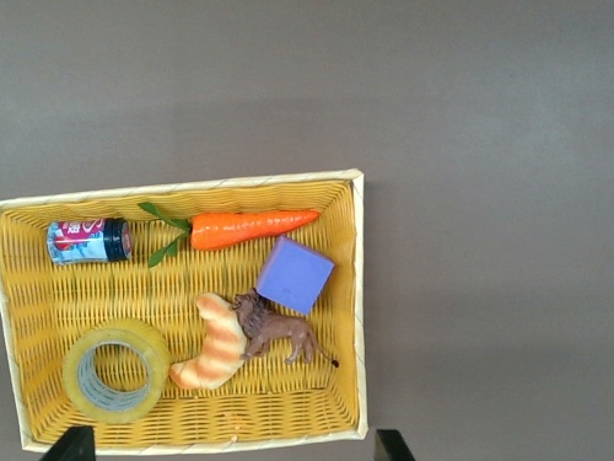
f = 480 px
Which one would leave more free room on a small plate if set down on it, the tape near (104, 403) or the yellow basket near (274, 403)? the tape
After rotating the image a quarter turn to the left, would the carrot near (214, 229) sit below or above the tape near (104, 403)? above
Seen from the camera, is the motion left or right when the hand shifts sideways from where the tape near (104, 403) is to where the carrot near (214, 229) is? right
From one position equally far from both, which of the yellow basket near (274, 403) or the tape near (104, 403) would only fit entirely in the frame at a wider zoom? the yellow basket
